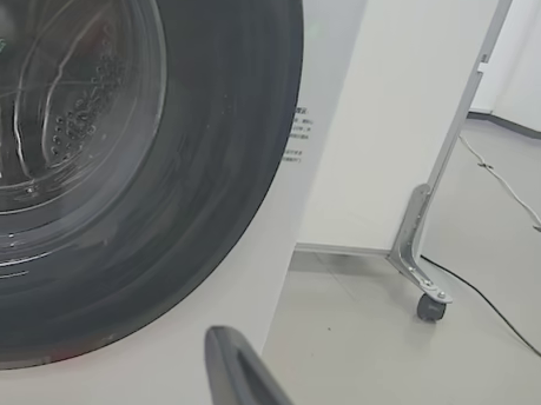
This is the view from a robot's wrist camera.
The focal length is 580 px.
Determine whether the spot at (193, 254) is located at a distance greater than 110 centimeters from the camera. Reply YES or NO.
NO

Determine the additional camera distance of the spot at (464, 62) over the spot at (54, 329). Reply in plain English.
The spot at (464, 62) sits 68.7 centimeters further back.

How far away does the spot at (5, 176) sit from the point where this was shot? Reply in plain English.
Approximately 45.9 centimeters.

I'd like the distance from the camera to the spot at (328, 54). Reply in plain English.
50.1 centimeters or so.

Less than 20 centimeters from the camera: is that where the spot at (84, 130) is? Reply YES or NO.
NO

How far is the spot at (200, 51) from where the picture was taken? Reply in plain English.
Depth: 43.6 centimeters.

